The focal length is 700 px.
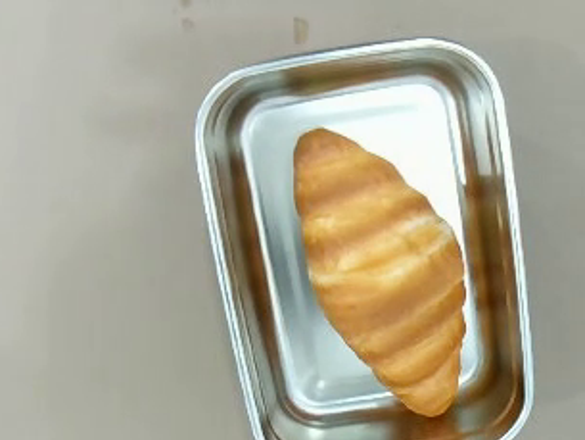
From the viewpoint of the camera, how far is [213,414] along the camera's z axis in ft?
1.17

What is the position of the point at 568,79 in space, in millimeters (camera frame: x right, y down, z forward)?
(133, -71, 318)

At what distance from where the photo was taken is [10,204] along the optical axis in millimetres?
349

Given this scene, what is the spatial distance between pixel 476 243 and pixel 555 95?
8.3 centimetres

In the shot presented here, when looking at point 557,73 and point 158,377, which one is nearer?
point 557,73

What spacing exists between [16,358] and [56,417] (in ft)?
0.13

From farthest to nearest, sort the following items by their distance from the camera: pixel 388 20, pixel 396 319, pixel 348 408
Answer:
pixel 348 408 → pixel 388 20 → pixel 396 319

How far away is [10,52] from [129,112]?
7.5 centimetres

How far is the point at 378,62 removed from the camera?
0.31 metres

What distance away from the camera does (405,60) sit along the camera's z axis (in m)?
0.31

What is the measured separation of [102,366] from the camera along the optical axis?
1.174 ft

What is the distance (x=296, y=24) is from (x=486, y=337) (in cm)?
17.9

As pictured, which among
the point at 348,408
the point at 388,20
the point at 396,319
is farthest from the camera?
the point at 348,408

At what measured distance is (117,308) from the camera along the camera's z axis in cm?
35.2

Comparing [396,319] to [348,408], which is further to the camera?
[348,408]

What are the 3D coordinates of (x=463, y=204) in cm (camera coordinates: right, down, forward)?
(8.2, -0.8, 32.7)

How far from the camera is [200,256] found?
0.35 m

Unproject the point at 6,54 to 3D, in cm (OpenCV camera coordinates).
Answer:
(-14.9, -8.8, 33.7)

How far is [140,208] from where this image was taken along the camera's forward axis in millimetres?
343

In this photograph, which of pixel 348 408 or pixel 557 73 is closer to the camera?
pixel 557 73

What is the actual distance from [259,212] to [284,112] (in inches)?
1.95

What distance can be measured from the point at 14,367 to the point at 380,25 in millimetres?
264

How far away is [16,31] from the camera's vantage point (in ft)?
1.10
